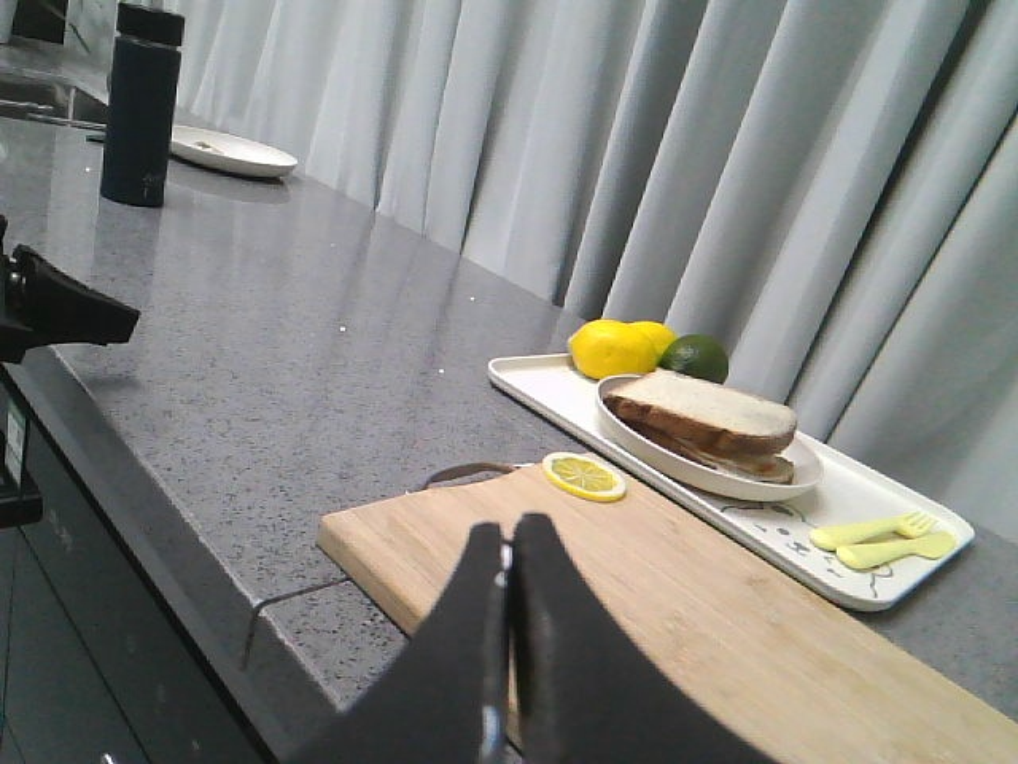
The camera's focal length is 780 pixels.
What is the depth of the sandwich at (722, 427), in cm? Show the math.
Actual size ≈ 13.8 cm
Edge pixels: (611, 392), (784, 447)
Size in pixels = √((784 − 611)² + (447 − 392)²) = 182 px
Depth = focal length × actual size / size in pixels = 780 × 13.8 / 182 = 59.1 cm
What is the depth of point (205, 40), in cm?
175.2
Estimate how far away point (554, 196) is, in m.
1.066
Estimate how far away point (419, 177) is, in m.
1.251
